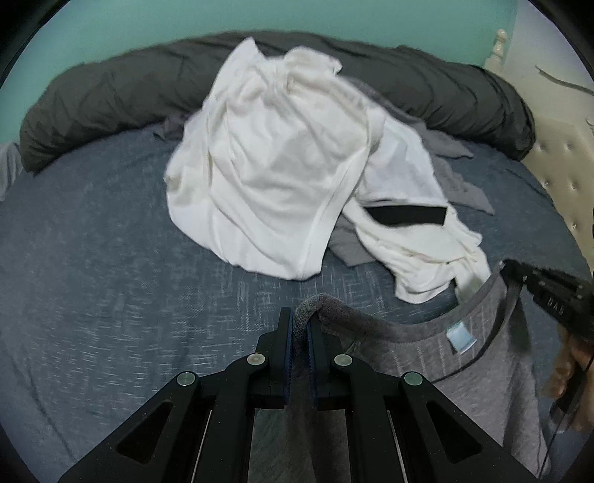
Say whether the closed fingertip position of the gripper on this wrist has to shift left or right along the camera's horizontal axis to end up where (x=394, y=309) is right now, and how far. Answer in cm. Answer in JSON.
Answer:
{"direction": "right", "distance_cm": 10.7}

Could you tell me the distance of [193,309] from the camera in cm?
20.5

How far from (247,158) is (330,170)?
0.304ft

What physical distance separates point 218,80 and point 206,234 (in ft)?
1.106

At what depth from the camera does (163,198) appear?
273mm

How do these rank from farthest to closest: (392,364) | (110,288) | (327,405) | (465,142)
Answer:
(465,142) > (110,288) > (392,364) > (327,405)

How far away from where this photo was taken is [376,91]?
410mm

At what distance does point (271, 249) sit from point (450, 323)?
201 mm

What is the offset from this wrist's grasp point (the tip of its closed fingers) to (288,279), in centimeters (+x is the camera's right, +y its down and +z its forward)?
(-0.7, -1.1, 10.5)

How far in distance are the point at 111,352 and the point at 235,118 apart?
0.294m

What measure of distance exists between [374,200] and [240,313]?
0.632 ft

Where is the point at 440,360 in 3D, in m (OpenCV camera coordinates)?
(0.133, 0.096, 0.167)

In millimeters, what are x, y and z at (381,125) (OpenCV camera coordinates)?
(107, -162, 239)

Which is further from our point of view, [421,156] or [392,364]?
[421,156]

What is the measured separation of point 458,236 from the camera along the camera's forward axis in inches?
10.78

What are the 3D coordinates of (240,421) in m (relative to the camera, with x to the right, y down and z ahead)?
(-0.015, 0.044, 0.049)

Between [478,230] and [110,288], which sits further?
[478,230]

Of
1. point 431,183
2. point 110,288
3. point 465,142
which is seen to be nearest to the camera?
point 110,288

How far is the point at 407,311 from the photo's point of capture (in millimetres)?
229

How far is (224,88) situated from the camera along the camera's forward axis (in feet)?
0.784

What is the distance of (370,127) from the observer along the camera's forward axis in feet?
0.777

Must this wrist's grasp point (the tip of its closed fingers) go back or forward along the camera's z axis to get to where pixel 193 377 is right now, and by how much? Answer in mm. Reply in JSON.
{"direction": "back", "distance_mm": 67}

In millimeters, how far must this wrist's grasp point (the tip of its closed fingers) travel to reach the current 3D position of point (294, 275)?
104

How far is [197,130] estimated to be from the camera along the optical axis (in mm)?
256

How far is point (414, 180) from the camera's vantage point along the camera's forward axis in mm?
271

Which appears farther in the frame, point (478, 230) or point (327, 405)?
point (478, 230)

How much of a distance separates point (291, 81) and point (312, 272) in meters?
0.218
